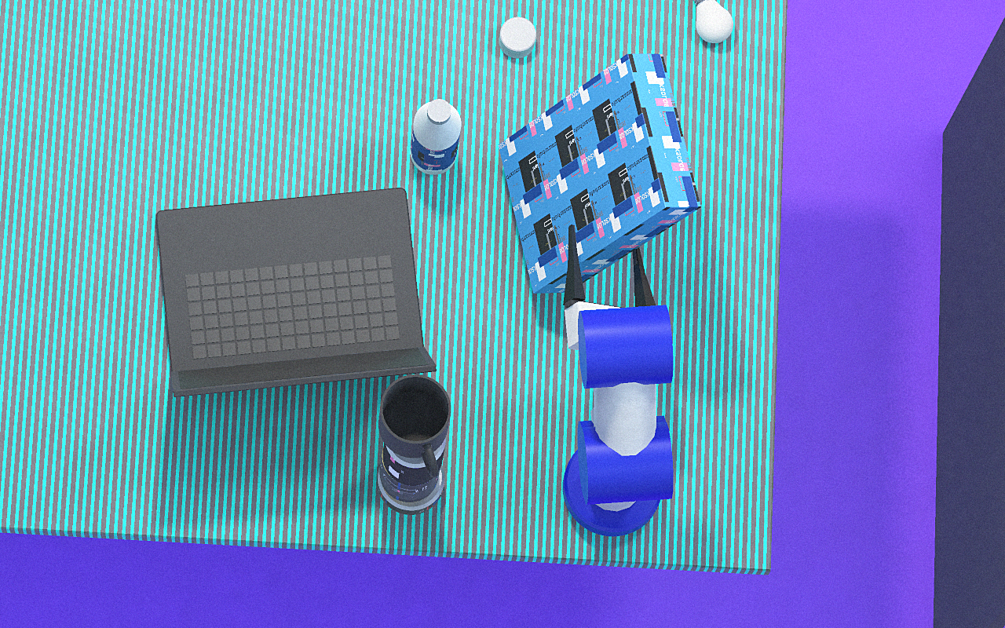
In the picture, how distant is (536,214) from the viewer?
5330 millimetres

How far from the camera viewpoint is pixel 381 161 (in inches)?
213.91

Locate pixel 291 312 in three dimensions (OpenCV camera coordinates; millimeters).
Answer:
(-269, -2, 5363)

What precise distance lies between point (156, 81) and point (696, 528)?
90.7cm

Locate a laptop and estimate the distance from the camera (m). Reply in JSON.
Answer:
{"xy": [290, 292], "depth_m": 5.370}

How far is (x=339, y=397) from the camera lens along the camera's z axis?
5.351 metres

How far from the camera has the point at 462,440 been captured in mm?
5346

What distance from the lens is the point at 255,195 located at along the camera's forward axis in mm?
5413

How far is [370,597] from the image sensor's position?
6025mm

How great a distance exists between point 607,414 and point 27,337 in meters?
0.788

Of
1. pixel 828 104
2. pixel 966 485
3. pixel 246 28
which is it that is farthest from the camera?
pixel 828 104

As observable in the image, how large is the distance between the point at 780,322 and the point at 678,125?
1041 mm

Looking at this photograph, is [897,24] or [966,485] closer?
[966,485]

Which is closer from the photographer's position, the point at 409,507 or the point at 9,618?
the point at 409,507

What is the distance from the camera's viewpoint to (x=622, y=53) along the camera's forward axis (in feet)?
18.006

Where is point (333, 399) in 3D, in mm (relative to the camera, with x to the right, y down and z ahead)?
(-215, 109, 5350)

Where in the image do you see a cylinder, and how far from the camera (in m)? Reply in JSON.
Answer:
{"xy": [517, 37], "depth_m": 5.452}

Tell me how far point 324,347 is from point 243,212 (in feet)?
0.678

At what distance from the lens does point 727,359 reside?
539.2 centimetres
